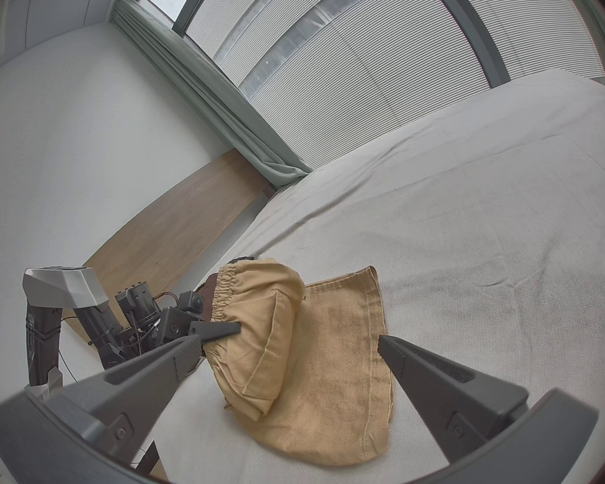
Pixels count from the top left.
(1) Does the camera see the spot at (116, 265) from a shorter distance than the spot at (425, 204)? Write 1 for yes and 0 for no.
Solution: 0
(2) Does the camera see the spot at (236, 96) from a shorter distance than the spot at (368, 181)? Write 1 for yes and 0 for no.
Solution: 0
(3) Does the camera see the spot at (301, 117) from a shorter distance than the spot at (365, 169)? Write 1 for yes and 0 for no.
Solution: 0
(4) What's the camera's distance to the spot at (123, 135) (cm)?
Solution: 75.9 cm
(5) Estimate the real-world distance between the spot at (236, 96) and the spot at (368, 181). Report lengths in cm.
Solution: 103.7 cm
(6) The spot at (425, 204) is how far from the spot at (365, 169) (cm)?
Solution: 39.1 cm
